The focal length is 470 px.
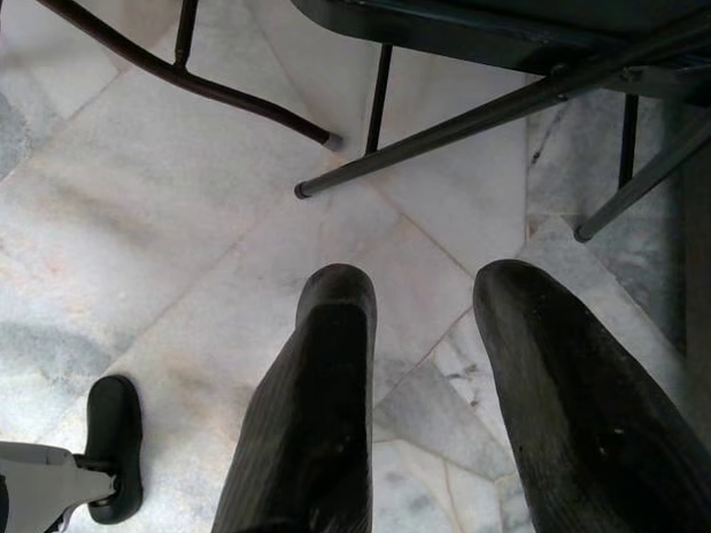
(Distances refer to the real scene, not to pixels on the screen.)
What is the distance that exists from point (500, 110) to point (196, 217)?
0.466m

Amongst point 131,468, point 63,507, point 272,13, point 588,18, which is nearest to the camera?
point 588,18

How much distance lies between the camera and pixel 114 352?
25.78 inches

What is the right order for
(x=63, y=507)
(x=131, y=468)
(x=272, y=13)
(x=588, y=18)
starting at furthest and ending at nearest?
(x=272, y=13), (x=131, y=468), (x=63, y=507), (x=588, y=18)

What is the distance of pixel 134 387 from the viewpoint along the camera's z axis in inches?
25.60

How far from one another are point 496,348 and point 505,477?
2.128 feet

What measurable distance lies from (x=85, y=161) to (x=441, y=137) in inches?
21.59

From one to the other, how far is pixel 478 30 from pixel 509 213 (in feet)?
1.373

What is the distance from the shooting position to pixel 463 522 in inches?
25.26

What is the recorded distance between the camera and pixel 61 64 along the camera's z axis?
702 millimetres

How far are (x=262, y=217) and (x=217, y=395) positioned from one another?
260mm

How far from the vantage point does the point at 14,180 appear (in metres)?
0.683

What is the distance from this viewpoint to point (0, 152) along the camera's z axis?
2.257ft

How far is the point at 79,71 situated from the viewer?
0.701 metres

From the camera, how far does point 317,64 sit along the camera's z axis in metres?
0.700

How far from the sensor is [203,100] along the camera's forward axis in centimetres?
69.4

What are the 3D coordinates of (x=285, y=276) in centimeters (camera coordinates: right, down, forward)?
(-10.0, 1.5, 66.7)

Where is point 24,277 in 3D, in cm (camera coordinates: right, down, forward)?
(-47.7, 1.6, 66.7)

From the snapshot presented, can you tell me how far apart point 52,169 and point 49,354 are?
0.270 metres

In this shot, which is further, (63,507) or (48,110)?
(48,110)

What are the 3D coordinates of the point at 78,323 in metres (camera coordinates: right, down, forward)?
(-0.394, 0.081, 0.659)

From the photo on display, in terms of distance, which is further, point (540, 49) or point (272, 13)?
point (272, 13)

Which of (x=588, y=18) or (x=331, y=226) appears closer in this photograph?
(x=588, y=18)
